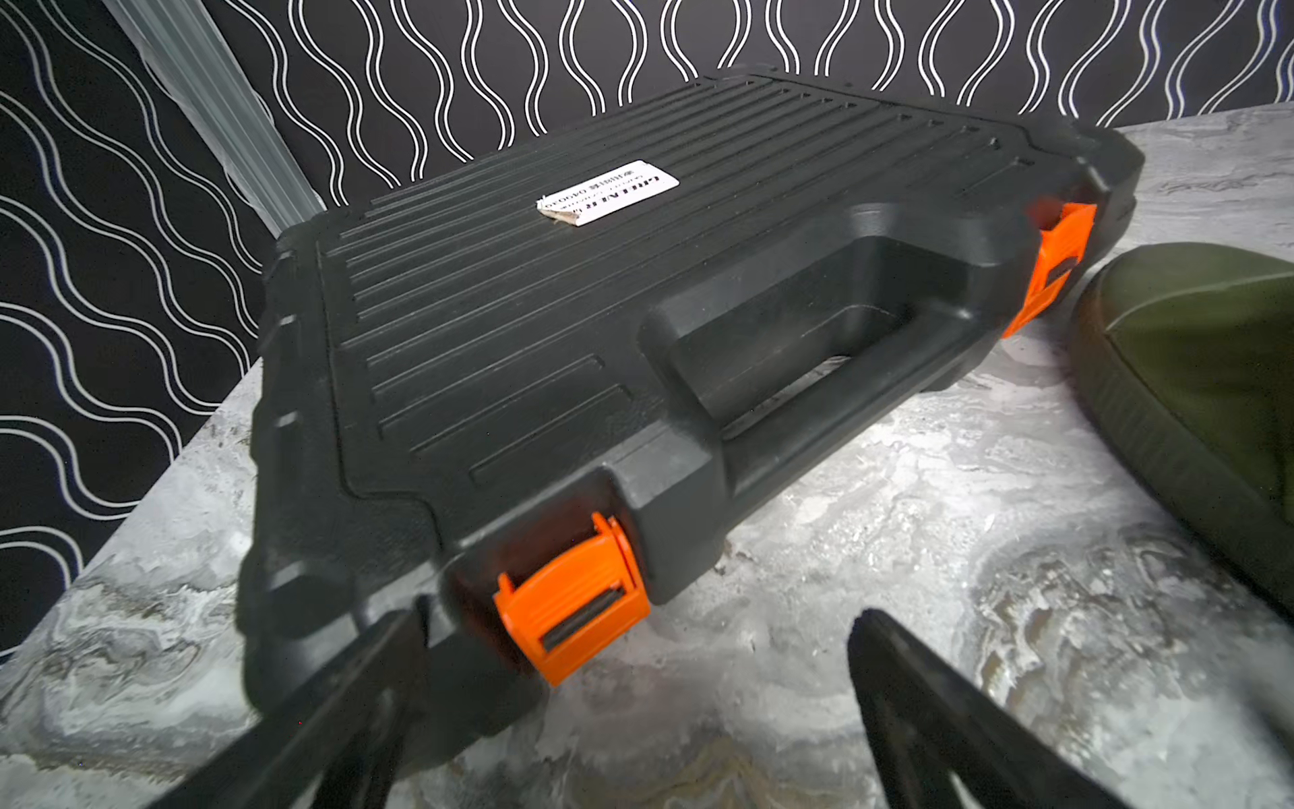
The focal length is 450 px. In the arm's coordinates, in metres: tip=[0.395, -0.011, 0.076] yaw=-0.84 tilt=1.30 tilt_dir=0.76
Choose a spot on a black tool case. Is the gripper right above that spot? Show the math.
Black tool case: at (631, 316)
Going straight down, the gripper lands at: (665, 730)
Error right in the picture ≈ 0.000 m
Error up in the picture ≈ 0.090 m
Picture right, in the arm's axes = (cos(yaw), sin(yaw)) = (cos(-0.84), sin(-0.84)) = (0.667, -0.745)
Picture up, in the arm's axes = (-sin(yaw), cos(yaw)) = (0.745, 0.667)
Move = error right * picture right + error up * picture up = 0.000 * (0.667, -0.745) + 0.090 * (0.745, 0.667) = (0.067, 0.060) m
Target = tip + move = (0.395, -0.011) + (0.067, 0.060) = (0.462, 0.049) m
Distance to move = sqrt(0.067^2 + 0.060^2) = 0.090 m
Lined up (within 0.02 m)? 0.090 >= 0.02, so no
